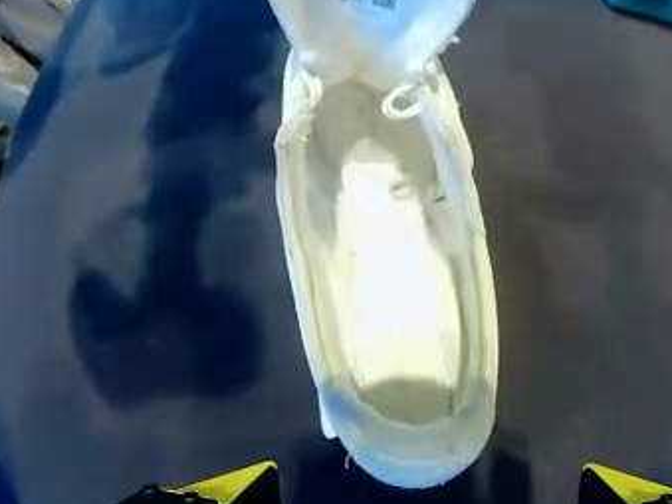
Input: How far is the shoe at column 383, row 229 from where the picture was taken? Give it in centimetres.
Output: 22.5
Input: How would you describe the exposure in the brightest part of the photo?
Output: Overexposed and washed out
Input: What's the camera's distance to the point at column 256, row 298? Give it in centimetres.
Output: 24.8
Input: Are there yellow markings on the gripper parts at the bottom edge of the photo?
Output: Yes, on both sides
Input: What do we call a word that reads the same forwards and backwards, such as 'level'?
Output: It is called a palindrome.
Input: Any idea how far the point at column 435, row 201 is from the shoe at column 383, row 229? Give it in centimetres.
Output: 3.1
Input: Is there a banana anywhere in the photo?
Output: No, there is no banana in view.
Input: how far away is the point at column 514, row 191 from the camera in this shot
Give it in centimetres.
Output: 24.4
